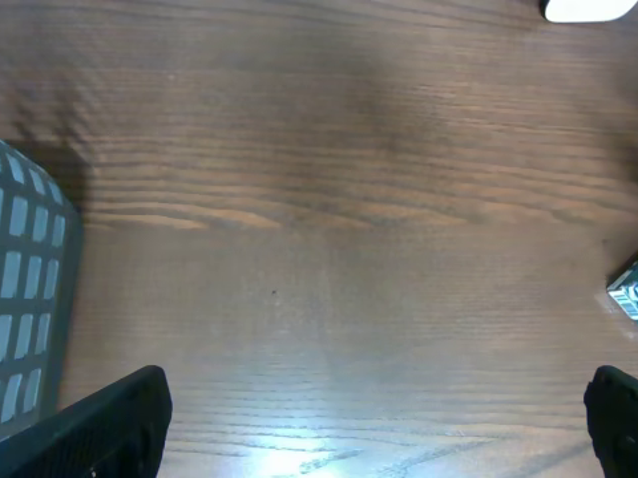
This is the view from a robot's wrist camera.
Measured sideways from the fingers, the position of the grey basket at 12,217 is 21.0 centimeters to the left.
